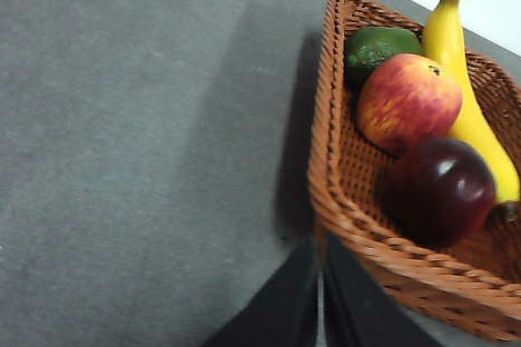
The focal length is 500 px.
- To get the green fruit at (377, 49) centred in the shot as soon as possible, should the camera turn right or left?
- Right
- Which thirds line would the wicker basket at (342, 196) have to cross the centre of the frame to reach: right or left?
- Left
